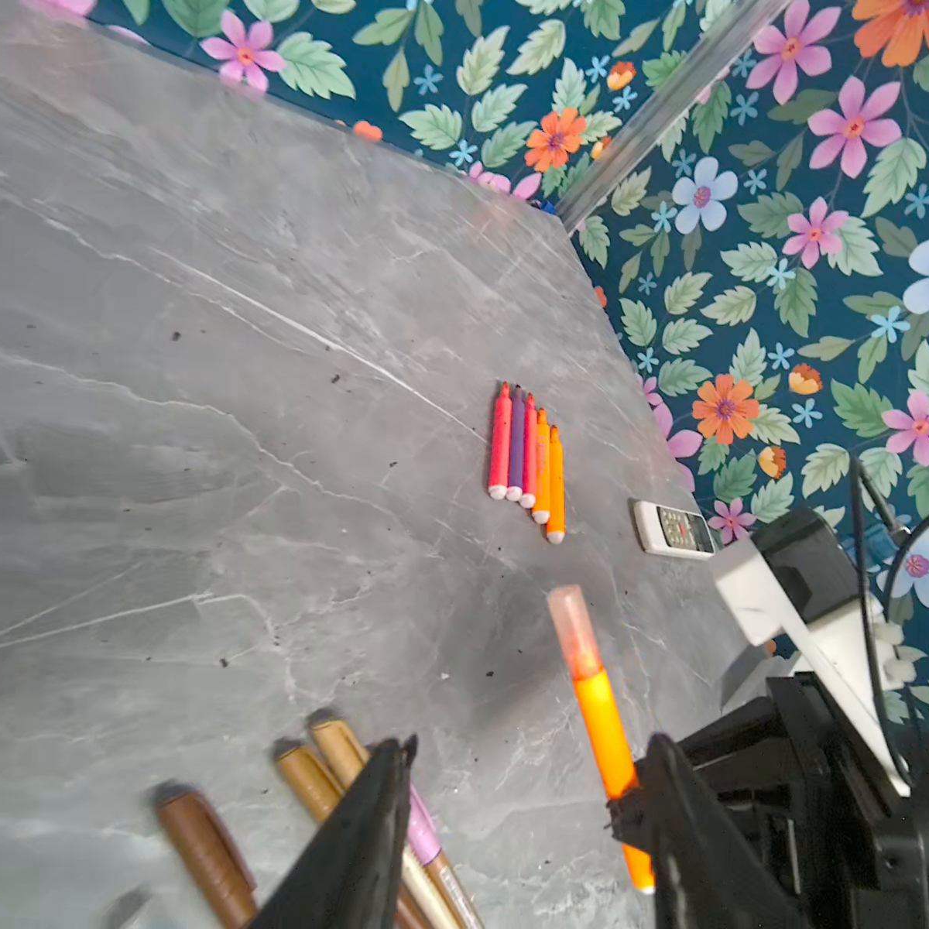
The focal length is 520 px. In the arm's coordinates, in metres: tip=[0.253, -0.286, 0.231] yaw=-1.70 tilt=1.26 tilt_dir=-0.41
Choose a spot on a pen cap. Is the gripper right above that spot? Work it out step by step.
Pen cap: at (567, 601)
Going straight down, the gripper lands at: (210, 849)
Offset right in the picture ≈ 0.074 m
Offset up in the picture ≈ 0.076 m
Picture right, in the arm's axes = (cos(yaw), sin(yaw)) = (cos(-1.70), sin(-1.70)) = (-0.129, -0.992)
Picture up, in the arm's axes = (-sin(yaw), cos(yaw)) = (0.992, -0.129)
Move = offset right × picture right + offset up × picture up = 0.074 × (-0.129, -0.992) + 0.076 × (0.992, -0.129) = (0.066, -0.083) m
Target = tip + move = (0.253, -0.286) + (0.066, -0.083) = (0.319, -0.369) m
Length of the move = √(0.066² + (-0.083)²) = 0.106 m
Lined up (within 0.02 m)? 0.106 ≥ 0.02, so no
